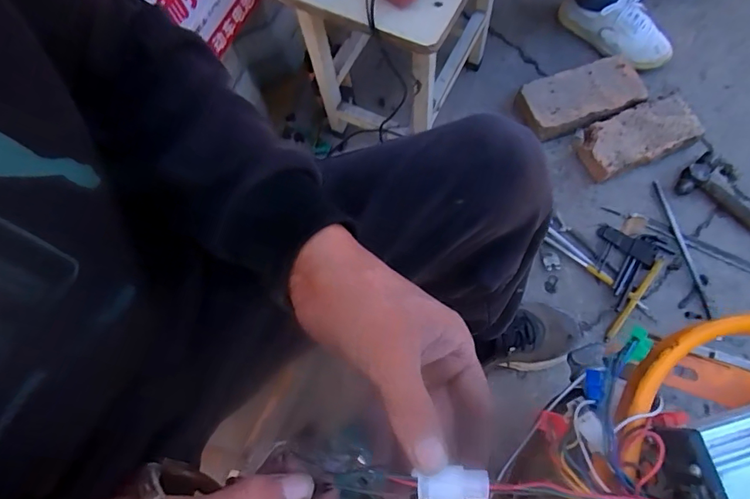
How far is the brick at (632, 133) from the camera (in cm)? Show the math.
Endpoints: (580, 161), (693, 112)
Physical size ≈ 24.2 cm
Size in the image = √((693 − 580)² + (161 − 112)²) = 123 px
Focal length ≈ 460 px
Distance from the camera = focal length × physical size ÷ size in the image = 460 × 24.2 ÷ 123 = 90.5 cm
